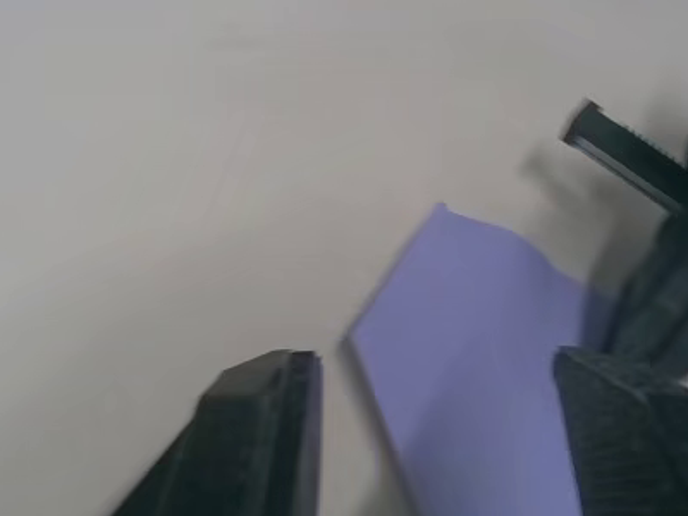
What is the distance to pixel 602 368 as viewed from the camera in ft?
0.28

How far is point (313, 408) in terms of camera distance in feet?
0.27

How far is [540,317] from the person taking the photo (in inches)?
7.38

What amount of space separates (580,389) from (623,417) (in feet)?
0.05

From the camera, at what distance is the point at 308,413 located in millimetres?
78

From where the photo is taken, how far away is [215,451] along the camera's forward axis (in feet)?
0.22

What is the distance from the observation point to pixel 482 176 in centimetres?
22.7

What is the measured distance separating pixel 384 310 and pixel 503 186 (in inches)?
3.33

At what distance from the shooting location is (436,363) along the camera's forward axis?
0.16 meters

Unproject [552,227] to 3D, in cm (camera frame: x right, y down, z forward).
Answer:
(6.9, -1.0, 22.2)

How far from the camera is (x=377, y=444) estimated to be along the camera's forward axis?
5.44 inches

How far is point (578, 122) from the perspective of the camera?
0.22m

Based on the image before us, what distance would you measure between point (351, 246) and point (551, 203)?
85 millimetres

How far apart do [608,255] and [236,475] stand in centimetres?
18.8

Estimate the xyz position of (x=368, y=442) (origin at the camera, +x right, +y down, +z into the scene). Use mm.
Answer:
(5, 38, 138)

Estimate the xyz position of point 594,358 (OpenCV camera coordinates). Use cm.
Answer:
(3.5, 1.4, 9.3)
